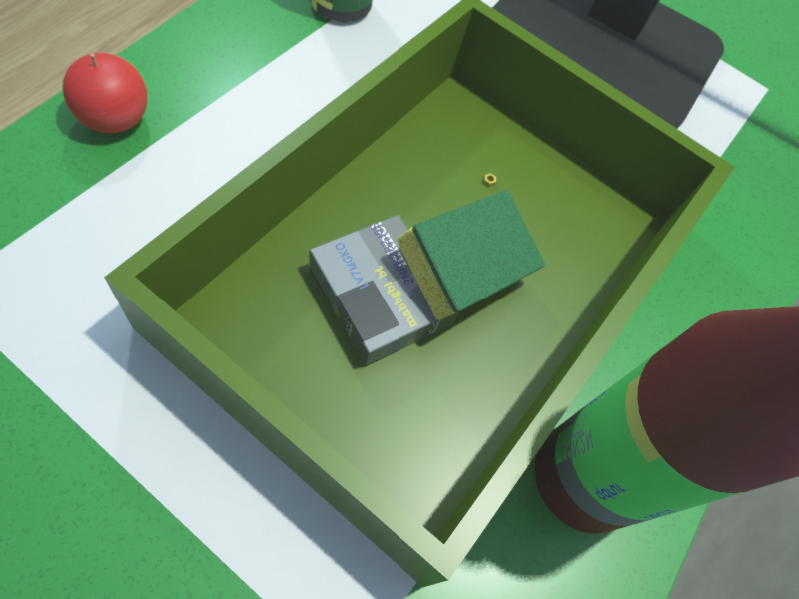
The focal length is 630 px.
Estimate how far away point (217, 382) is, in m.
0.370
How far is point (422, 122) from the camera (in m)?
0.562
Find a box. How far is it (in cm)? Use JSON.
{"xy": [375, 291], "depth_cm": 44.7}
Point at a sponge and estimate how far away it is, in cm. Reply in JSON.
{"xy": [470, 253], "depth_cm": 43.7}
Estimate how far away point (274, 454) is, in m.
0.415
